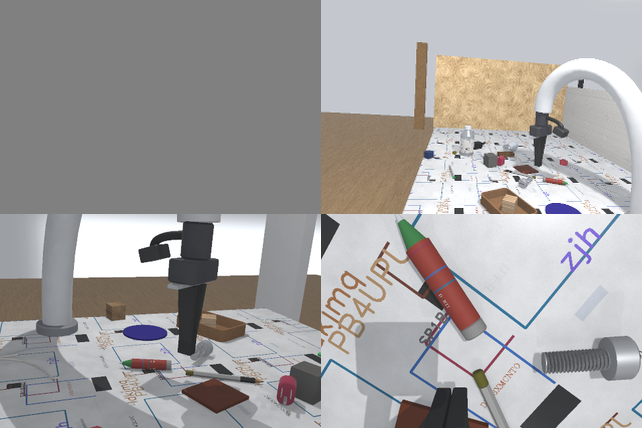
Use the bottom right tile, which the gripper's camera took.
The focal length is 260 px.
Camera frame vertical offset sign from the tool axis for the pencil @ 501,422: Down.
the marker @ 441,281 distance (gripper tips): 77 millimeters.
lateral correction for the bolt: Right.
